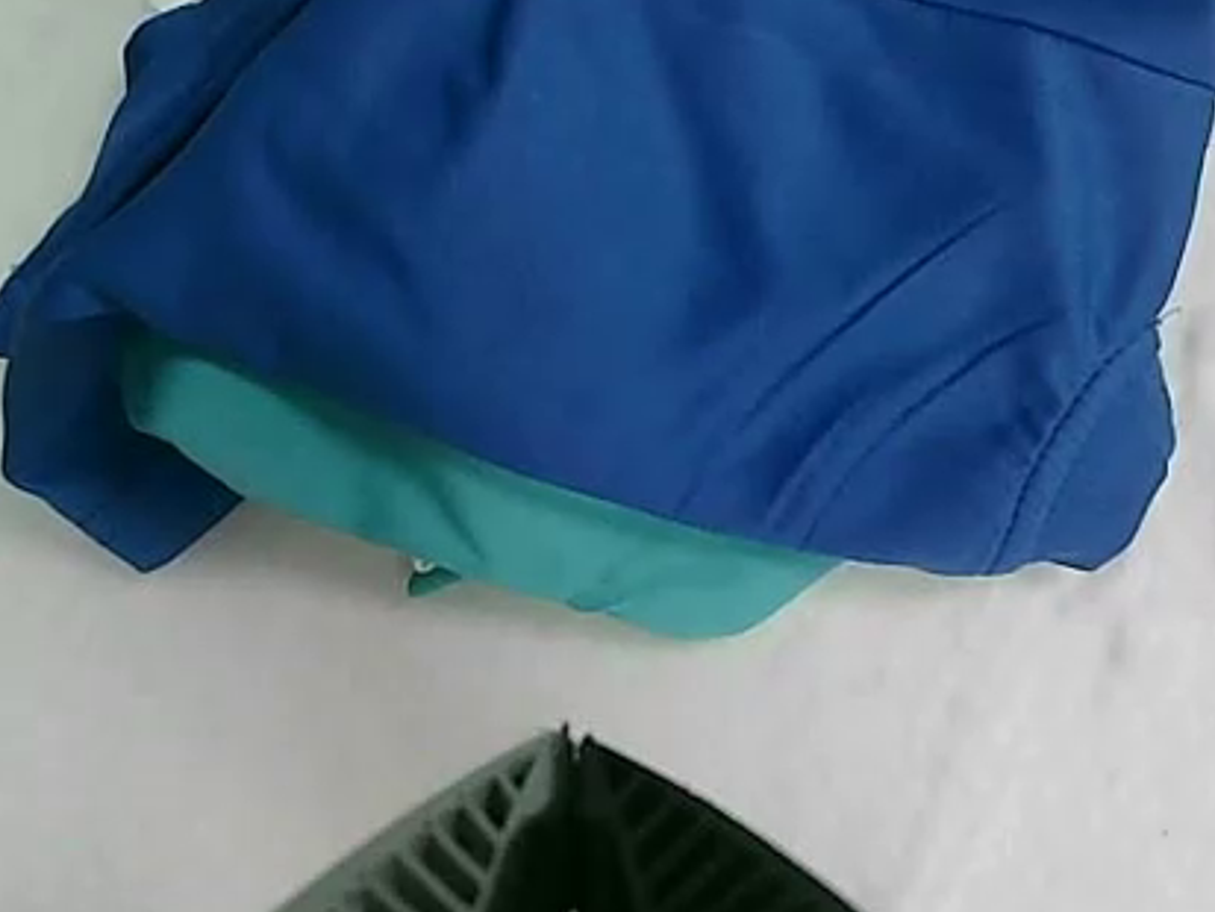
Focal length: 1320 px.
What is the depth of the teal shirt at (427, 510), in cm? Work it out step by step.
True size ≈ 13.7 cm
Edge pixels: (126, 411), (760, 621)
Size in the image = sqrt((760 - 126)^2 + (621 - 411)^2) = 668 px
Depth = focal length * true size / size in the image = 1320 * 13.7 / 668 = 27.1 cm
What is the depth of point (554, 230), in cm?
25.4
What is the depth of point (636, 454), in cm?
26.1
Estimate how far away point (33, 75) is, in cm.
36.1
